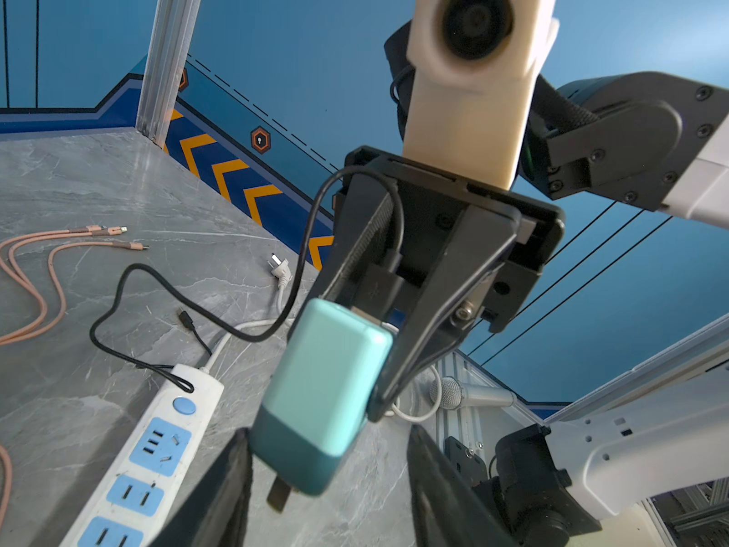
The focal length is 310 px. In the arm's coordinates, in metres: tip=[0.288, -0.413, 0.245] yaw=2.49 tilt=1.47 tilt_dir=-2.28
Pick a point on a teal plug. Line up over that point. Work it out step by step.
Teal plug: pixel (318, 393)
Where the gripper would land: (333, 441)
Offset right in the image ≈ -0.015 m
Offset up in the image ≈ 0.001 m
Image right, in the arm's axes = (cos(yaw), sin(yaw)) = (cos(2.49), sin(2.49)) = (-0.795, 0.606)
Image up, in the arm's axes = (-sin(yaw), cos(yaw)) = (-0.606, -0.795)
Move = offset right · image right + offset up · image up = -0.015 · (-0.795, 0.606) + 0.001 · (-0.606, -0.795) = (0.011, -0.010) m
Goal = tip + move = (0.288, -0.413) + (0.011, -0.010) = (0.299, -0.423) m
Length of the move = √(0.011² + (-0.010)²) = 0.015 m
Lined up before moving (within 0.02 m)? 0.015 < 0.02, so yes
